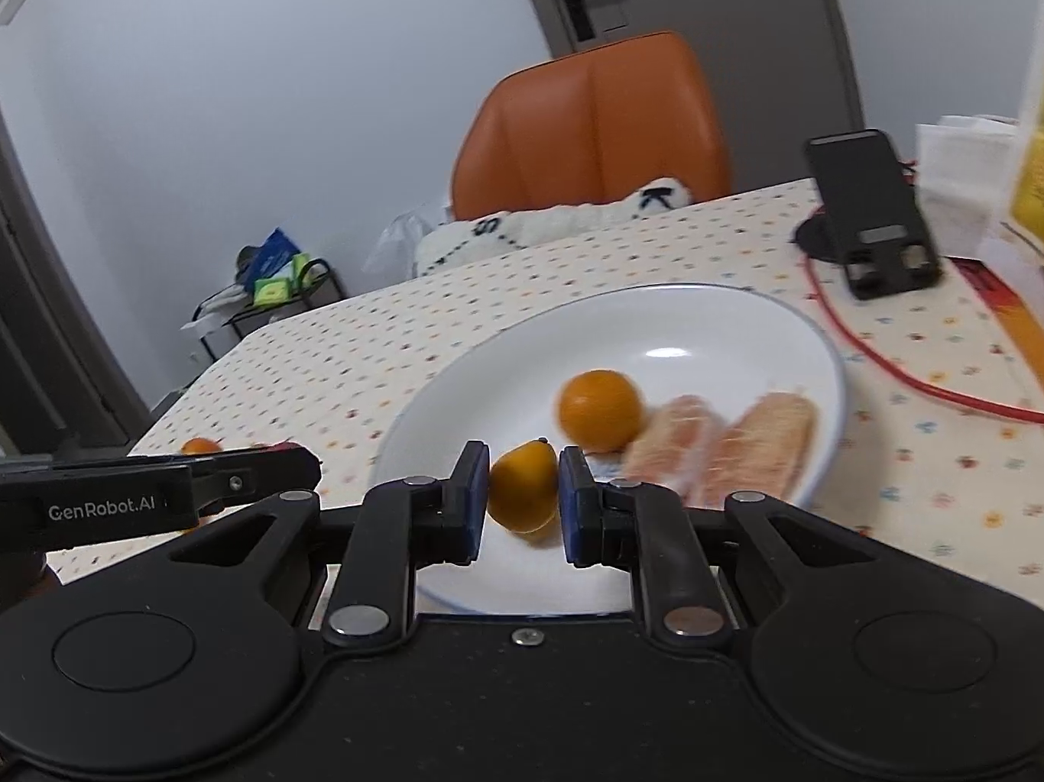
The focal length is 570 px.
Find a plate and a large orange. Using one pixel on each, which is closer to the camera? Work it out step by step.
Plate: pixel (721, 344), depth ≈ 27.0 cm
Large orange: pixel (598, 403), depth ≈ 24.3 cm
Depths: 24.3 < 27.0
Answer: large orange
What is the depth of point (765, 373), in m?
0.242
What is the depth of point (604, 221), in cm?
75.0
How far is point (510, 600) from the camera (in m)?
0.181
